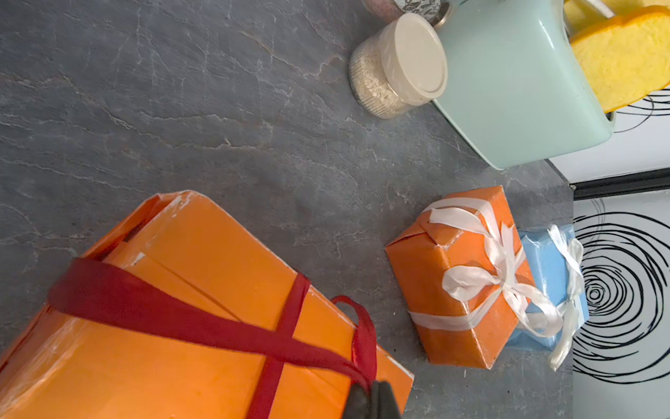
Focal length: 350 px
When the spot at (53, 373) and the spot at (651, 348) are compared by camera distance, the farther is the spot at (651, 348).
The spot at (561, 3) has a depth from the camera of 320 mm.
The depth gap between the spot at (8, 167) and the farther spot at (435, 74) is 125 mm.
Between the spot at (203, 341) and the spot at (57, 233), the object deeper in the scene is the spot at (57, 233).
